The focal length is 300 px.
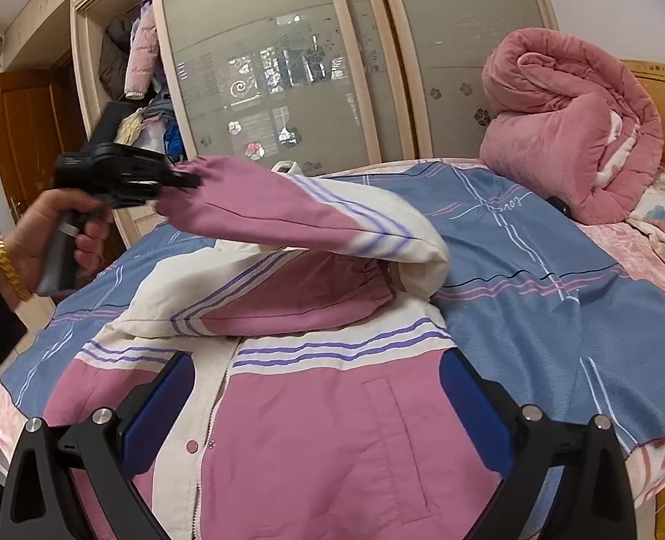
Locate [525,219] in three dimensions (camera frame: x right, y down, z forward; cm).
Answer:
(40.4, -10.5, 51.6)

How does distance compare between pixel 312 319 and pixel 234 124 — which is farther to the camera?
pixel 234 124

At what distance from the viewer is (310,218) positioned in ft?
0.983

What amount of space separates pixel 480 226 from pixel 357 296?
350 millimetres

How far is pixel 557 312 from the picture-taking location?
287 millimetres

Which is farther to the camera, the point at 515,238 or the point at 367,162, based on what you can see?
the point at 367,162

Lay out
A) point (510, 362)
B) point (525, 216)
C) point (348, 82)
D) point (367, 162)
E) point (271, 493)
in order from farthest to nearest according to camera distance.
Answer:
point (367, 162)
point (348, 82)
point (525, 216)
point (510, 362)
point (271, 493)

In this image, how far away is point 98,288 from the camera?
611 millimetres

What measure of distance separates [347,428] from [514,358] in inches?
7.37

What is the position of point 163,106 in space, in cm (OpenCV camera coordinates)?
(-80.4, -79.3, 108.9)

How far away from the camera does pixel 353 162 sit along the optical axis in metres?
1.177

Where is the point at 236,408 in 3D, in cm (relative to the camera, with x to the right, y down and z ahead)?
(-9.6, 14.1, 26.3)

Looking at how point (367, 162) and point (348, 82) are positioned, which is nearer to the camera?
point (348, 82)

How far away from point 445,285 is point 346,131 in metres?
0.926

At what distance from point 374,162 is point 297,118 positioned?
366 millimetres

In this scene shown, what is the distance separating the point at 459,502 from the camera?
15.2cm

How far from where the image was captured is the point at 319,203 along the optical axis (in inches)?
12.26

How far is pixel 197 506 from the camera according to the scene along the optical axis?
0.616 ft

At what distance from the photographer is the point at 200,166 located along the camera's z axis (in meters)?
0.329

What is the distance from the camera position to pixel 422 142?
1.116m

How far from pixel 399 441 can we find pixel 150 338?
1.199 feet

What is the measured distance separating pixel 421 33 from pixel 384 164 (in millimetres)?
608

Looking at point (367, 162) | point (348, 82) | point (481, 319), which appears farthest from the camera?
point (367, 162)
